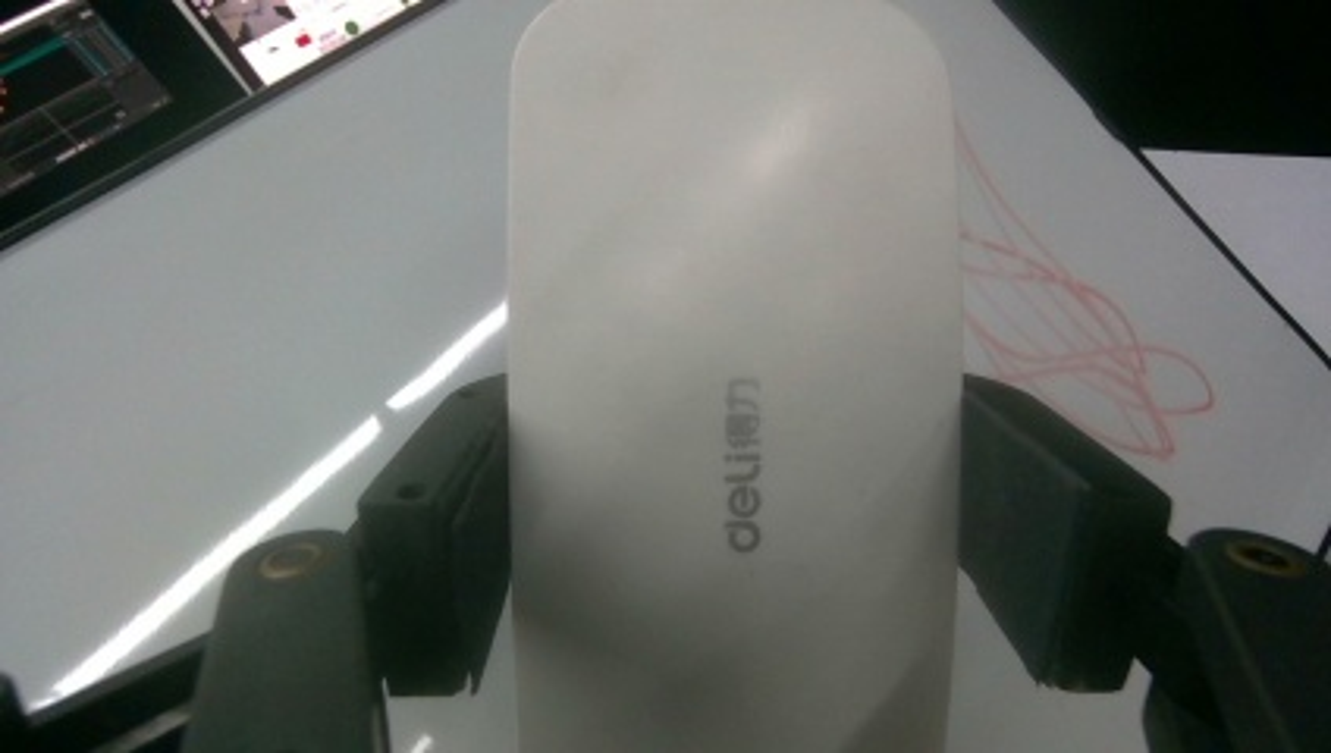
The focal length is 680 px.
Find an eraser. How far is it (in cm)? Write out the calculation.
Location: (729, 236)
Opposite edges: (510, 376), (959, 376)
Apparent size = 959 − 510 = 449 px
Actual size ≈ 6.0 cm
Depth = focal length × actual size / apparent size = 680 × 6.0 / 449 = 9.1 cm
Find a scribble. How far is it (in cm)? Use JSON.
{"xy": [1084, 337], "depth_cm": 20.8}
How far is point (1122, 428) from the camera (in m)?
0.203
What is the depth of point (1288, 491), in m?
0.216
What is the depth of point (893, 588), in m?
0.090
